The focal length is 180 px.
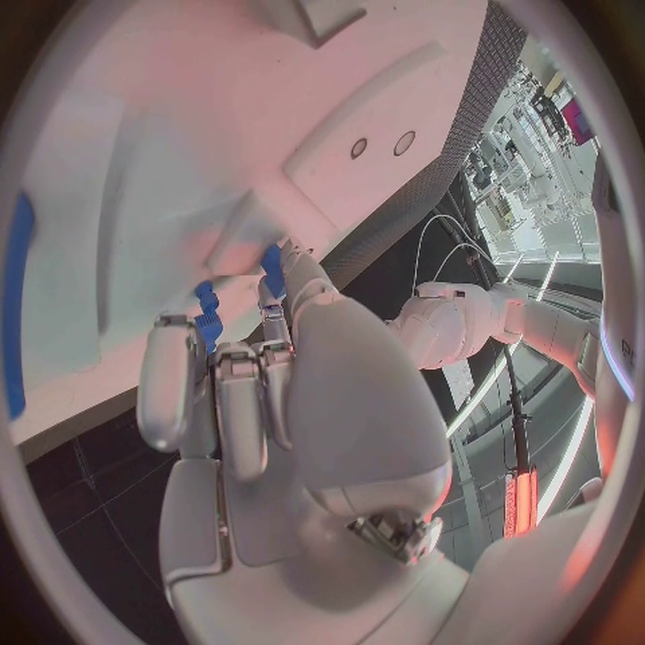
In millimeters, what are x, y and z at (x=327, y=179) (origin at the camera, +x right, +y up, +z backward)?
(7, 71, -99)

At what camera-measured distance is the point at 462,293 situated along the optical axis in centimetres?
22.0

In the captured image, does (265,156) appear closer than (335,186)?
Yes

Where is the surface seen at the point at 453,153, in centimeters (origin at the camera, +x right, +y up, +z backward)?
(21.2, 20.9, -18.5)

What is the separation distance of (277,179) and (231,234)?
0.035 m

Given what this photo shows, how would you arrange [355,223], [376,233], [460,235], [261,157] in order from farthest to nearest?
1. [460,235]
2. [376,233]
3. [355,223]
4. [261,157]

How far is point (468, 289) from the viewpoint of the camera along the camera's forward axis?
224 mm

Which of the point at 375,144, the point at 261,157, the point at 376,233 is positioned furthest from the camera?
the point at 376,233

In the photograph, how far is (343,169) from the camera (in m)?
0.099

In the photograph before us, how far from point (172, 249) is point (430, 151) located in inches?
9.40

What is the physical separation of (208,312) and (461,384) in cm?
137.8

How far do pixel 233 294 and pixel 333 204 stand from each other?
11.0 cm

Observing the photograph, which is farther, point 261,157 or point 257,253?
point 257,253

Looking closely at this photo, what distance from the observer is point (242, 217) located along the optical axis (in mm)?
86

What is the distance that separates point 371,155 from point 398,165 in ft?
0.179

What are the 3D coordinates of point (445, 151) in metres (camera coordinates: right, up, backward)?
(0.177, 0.188, -0.167)

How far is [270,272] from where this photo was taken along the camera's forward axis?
125 millimetres

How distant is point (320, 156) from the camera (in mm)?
80

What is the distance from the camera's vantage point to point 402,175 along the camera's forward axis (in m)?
0.155

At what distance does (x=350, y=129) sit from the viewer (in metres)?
0.073

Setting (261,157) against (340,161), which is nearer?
(261,157)

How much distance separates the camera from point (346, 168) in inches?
3.92

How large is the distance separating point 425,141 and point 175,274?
0.214 m
